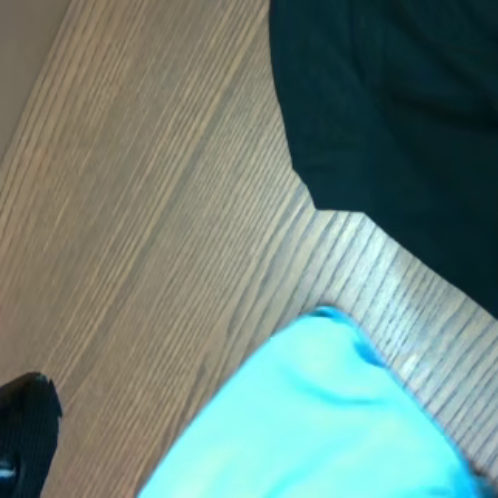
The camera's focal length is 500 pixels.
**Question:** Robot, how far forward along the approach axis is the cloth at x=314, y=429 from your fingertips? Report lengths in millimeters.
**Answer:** 178 millimeters along the approach axis.

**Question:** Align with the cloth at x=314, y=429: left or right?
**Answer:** Easy: right.

